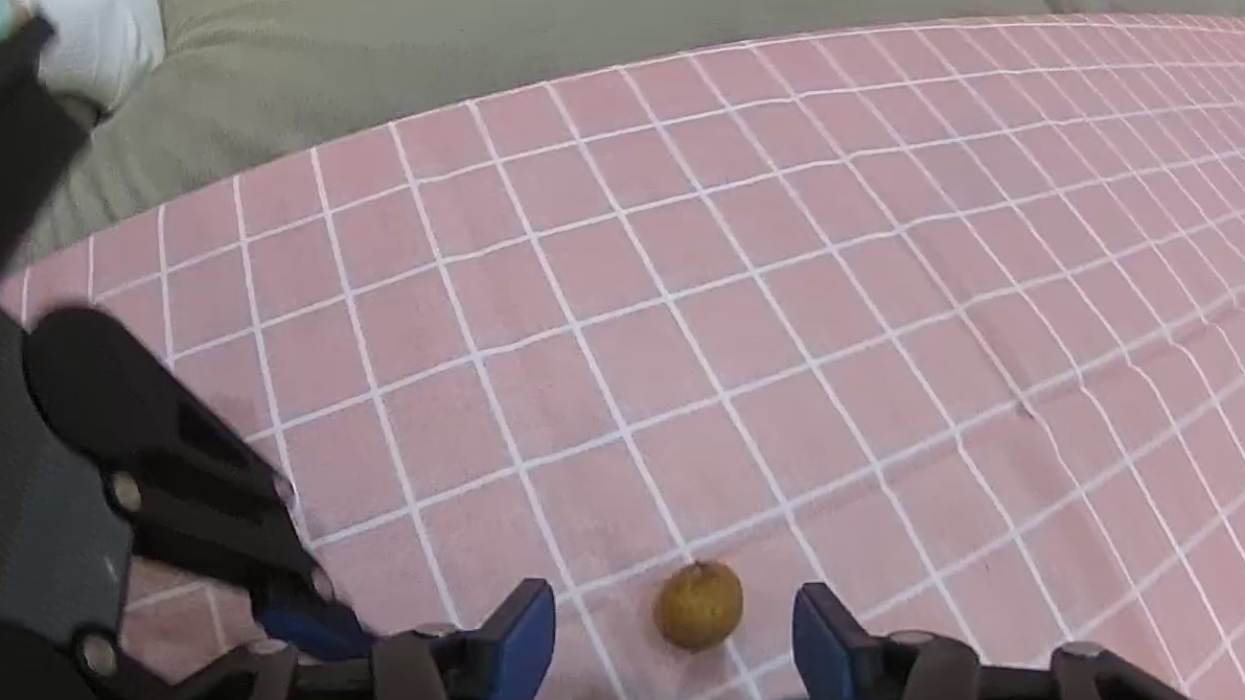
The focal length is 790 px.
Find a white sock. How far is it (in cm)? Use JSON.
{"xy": [106, 18], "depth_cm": 33.8}
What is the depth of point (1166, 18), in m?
0.534
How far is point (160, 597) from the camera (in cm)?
21.5
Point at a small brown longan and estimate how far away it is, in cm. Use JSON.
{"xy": [698, 607], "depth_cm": 22.4}
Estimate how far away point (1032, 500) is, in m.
0.279
